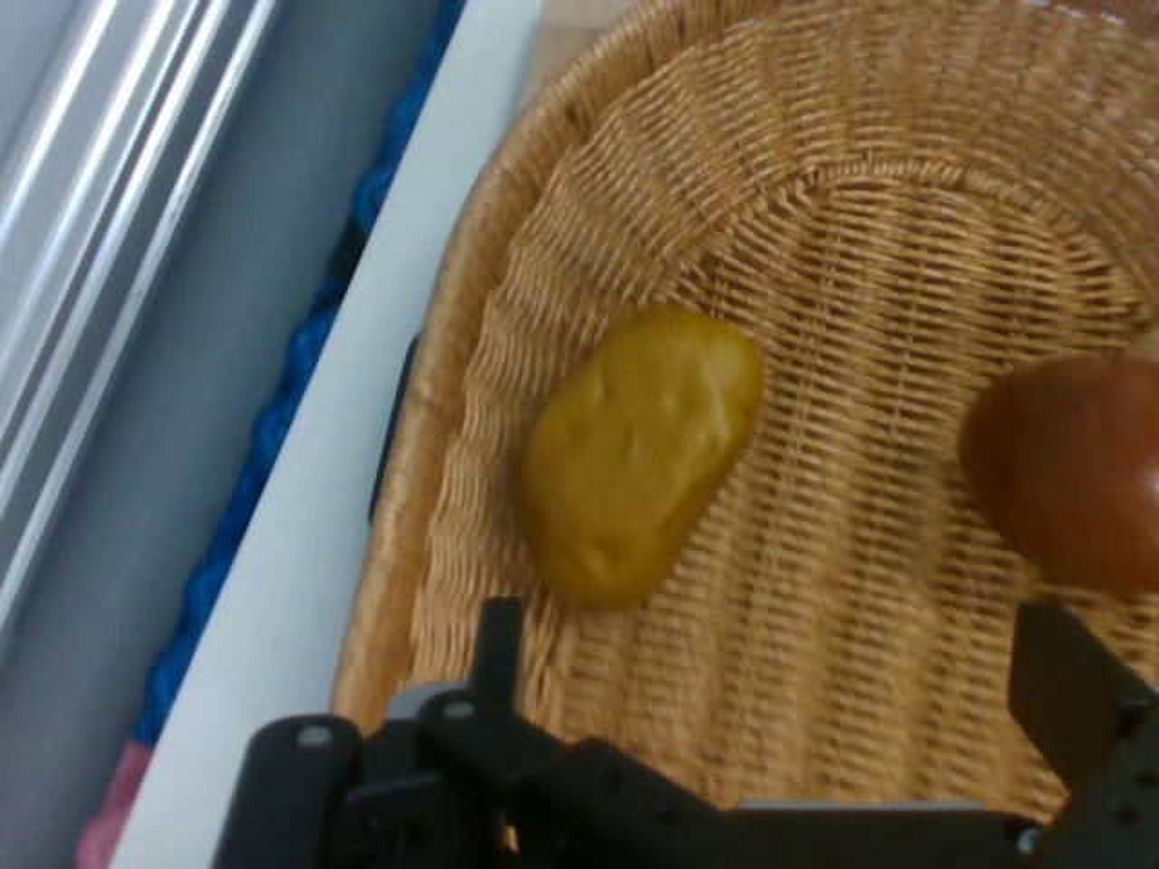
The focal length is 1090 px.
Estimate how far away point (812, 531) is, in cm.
34.1
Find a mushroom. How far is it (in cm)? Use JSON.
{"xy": [1067, 467], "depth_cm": 28.3}
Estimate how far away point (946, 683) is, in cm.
32.7
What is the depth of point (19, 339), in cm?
41.4
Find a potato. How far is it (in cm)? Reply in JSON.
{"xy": [636, 451], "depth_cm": 30.5}
